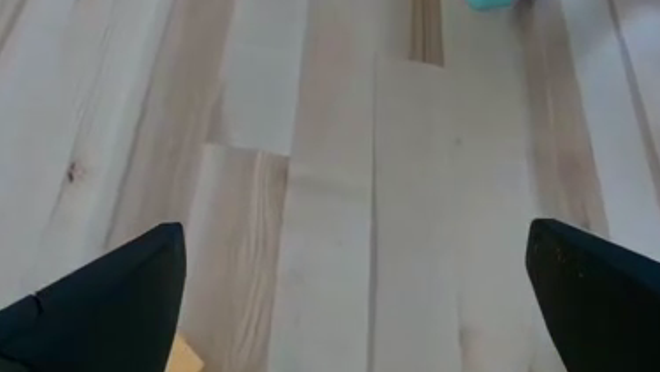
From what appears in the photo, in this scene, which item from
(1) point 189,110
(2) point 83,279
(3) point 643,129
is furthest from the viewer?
(3) point 643,129

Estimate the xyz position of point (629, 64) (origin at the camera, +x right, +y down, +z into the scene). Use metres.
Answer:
(0.199, -0.081, 0.383)

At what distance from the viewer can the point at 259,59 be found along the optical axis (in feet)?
1.044

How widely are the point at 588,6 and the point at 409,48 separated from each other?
0.499 feet

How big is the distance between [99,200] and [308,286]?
10.5cm

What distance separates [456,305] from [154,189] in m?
0.154

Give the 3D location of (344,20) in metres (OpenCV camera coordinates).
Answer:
(0.008, -0.102, 0.346)

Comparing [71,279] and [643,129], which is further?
[643,129]

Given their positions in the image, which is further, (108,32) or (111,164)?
(108,32)

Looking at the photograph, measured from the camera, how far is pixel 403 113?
323 mm

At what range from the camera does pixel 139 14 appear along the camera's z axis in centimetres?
31.5

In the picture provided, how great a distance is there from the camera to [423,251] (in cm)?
28.6

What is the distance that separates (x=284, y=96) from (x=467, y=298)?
14.1 cm

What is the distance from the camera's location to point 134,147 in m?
0.277

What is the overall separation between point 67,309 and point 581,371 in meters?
0.077

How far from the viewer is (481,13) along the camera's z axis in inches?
14.80

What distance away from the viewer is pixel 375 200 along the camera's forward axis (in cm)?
29.3

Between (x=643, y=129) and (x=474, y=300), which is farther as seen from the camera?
(x=643, y=129)

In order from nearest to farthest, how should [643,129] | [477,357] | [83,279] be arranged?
[83,279] → [477,357] → [643,129]

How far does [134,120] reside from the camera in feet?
0.930

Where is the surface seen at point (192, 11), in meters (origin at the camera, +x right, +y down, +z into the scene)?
(-0.080, -0.102, 0.323)

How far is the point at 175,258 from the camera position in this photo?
9.7cm

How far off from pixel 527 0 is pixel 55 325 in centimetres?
39.3
